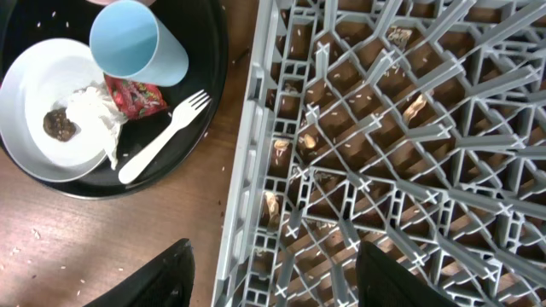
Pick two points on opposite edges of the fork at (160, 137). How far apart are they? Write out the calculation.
Real size ~ 16.1 cm
Edge pixels: (119, 180), (205, 93)
Size in pixels = sqrt((205 - 119)**2 + (180 - 93)**2) = 122 px
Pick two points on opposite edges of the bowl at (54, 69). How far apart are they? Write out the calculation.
Real size ~ 18.9 cm
Edge pixels: (50, 39), (53, 182)
Size in pixels = sqrt((53 - 50)**2 + (182 - 39)**2) = 143 px
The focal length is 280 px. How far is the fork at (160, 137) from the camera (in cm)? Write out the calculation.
Distance from the camera = focal length * real size / size in pixels = 280 * 16.1 / 122 = 37.0 cm
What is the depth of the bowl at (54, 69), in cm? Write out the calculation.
Distance from the camera = focal length * real size / size in pixels = 280 * 18.9 / 143 = 37.0 cm
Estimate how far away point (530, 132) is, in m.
0.276
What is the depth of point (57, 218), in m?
0.389
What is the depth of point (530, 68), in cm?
20.7
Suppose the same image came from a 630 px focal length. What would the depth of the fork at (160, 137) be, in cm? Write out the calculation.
Distance from the camera = focal length * real size / size in pixels = 630 * 16.1 / 122 = 83.1 cm
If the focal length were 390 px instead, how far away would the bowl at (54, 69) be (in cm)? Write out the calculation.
Distance from the camera = focal length * real size / size in pixels = 390 * 18.9 / 143 = 51.5 cm
